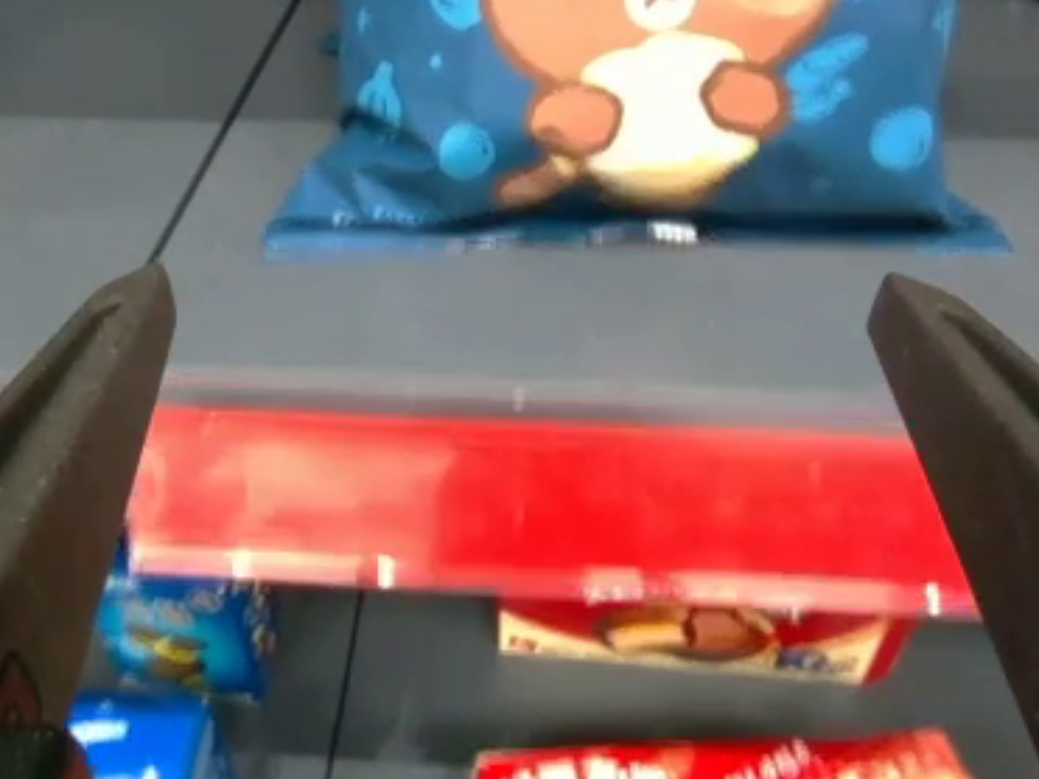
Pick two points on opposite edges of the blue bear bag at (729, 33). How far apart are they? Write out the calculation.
True span ~ 15.4 cm
Edge pixels: (341, 37), (951, 32)
Span in pixels = sqrt((951 - 341)**2 + (37 - 32)**2) = 610 px
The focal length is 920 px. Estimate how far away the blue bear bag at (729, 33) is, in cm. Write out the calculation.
Distance = focal length * true span / span in pixels = 920 * 15.4 / 610 = 23.2 cm
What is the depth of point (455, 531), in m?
0.217
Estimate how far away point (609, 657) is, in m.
0.588
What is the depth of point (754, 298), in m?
0.237
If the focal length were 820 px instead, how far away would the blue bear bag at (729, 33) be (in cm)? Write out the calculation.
Distance = focal length * true span / span in pixels = 820 * 15.4 / 610 = 20.7 cm
